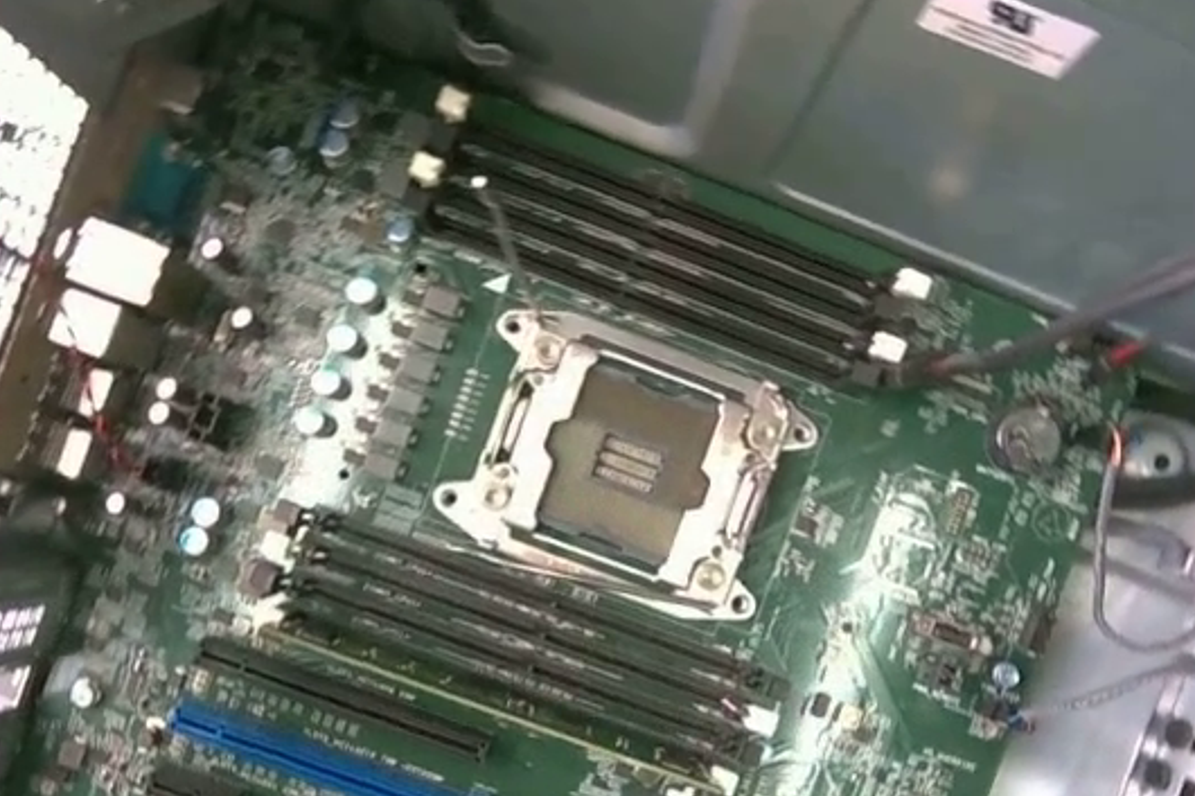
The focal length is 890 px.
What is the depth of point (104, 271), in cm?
23.5
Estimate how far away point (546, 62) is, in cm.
25.0
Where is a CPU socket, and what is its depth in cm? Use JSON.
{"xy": [627, 463], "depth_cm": 27.0}
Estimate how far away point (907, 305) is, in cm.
27.8
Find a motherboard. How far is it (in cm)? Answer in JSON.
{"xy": [528, 510], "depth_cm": 26.5}
